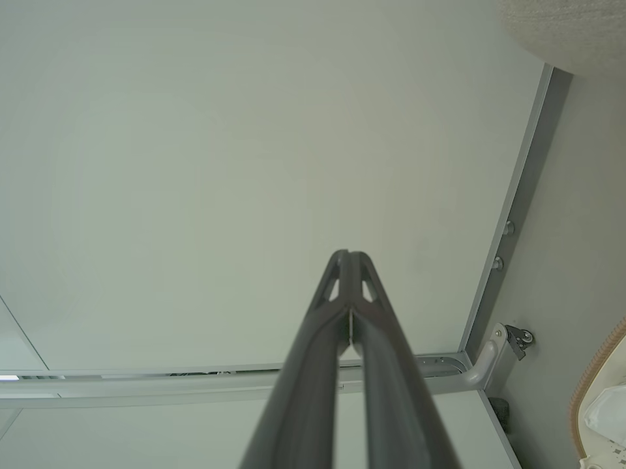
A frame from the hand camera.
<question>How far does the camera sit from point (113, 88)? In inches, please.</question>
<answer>Depth: 22.1in.</answer>
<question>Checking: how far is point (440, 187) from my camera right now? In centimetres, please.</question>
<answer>That's 65.5cm.</answer>
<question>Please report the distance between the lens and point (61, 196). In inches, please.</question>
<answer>25.6in from the camera.</answer>
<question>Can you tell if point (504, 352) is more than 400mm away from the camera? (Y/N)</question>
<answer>Y</answer>
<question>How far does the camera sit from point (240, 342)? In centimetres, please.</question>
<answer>I'd say 86.2cm.</answer>
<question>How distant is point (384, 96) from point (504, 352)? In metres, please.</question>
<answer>Around 0.717m, point to point.</answer>
